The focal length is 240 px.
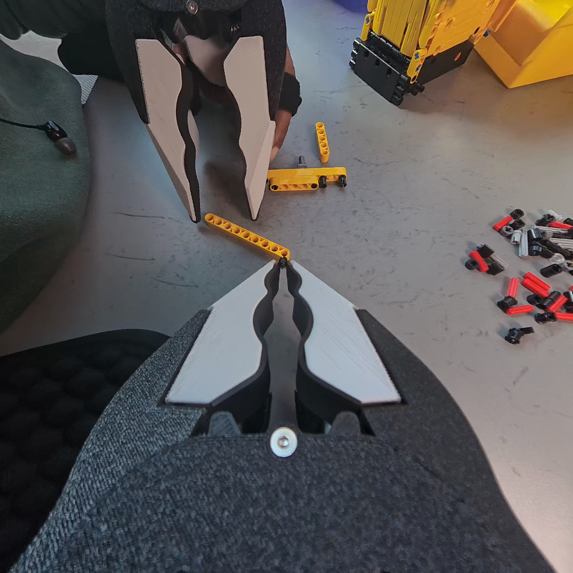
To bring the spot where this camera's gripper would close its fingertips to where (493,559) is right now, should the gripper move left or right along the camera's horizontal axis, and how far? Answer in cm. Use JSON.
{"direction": "right", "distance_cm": 3.2}

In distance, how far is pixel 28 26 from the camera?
243 millimetres

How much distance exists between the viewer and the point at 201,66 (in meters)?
0.160

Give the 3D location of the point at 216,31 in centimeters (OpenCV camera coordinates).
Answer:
(-4.2, -15.3, 14.5)

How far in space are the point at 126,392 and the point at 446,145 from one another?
0.945 ft

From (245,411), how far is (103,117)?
304 millimetres

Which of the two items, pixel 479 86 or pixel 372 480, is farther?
pixel 479 86

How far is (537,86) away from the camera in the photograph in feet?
0.796

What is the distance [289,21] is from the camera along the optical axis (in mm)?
287

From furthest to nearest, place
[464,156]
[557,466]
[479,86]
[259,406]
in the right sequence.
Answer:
1. [479,86]
2. [464,156]
3. [557,466]
4. [259,406]

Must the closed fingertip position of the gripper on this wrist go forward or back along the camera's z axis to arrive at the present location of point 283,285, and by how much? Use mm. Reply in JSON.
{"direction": "forward", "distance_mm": 19}

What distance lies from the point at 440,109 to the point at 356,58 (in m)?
0.097

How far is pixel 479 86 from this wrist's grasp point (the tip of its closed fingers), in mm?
287

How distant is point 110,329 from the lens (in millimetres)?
161

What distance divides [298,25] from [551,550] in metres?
0.483

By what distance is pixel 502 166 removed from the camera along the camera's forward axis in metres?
0.208

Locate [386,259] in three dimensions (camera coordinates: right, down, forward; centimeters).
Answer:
(7.4, -2.0, 17.8)

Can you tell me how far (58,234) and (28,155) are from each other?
56 mm

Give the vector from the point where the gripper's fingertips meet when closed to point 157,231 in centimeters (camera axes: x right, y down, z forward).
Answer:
(-10.1, -2.8, 3.5)

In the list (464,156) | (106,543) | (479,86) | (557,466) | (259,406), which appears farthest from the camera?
(479,86)

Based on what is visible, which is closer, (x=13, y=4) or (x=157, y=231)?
(x=157, y=231)

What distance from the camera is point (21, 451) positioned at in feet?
0.392

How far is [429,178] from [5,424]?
32.2cm

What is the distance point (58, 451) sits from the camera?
120 millimetres

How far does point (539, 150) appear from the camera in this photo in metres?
0.214

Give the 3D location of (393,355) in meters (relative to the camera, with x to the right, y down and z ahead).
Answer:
(0.034, 0.022, 0.076)

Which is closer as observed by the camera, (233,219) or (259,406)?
(259,406)
